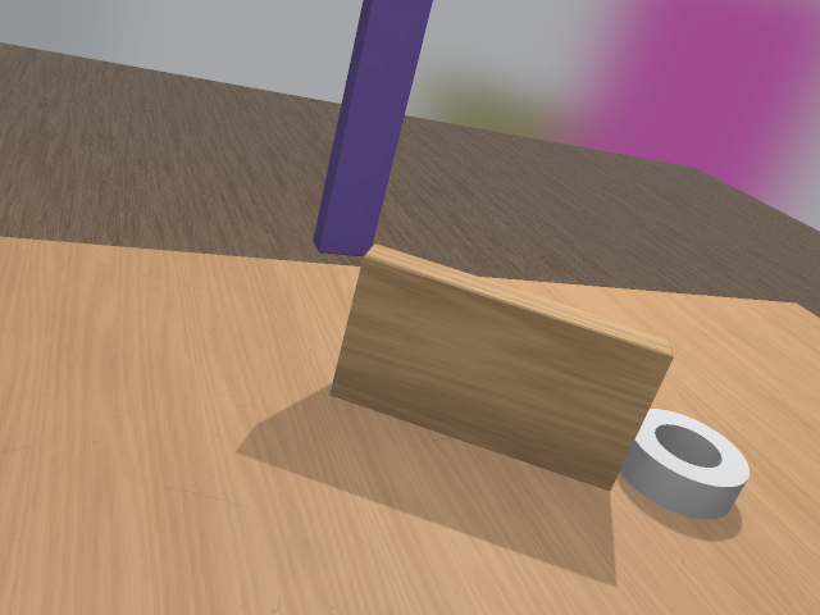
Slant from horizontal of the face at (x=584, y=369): 90°
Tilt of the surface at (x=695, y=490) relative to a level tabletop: 90°
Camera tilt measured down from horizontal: 25°
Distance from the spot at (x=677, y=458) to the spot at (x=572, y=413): 5.8 centimeters
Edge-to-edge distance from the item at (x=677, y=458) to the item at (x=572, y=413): 0.6 centimeters
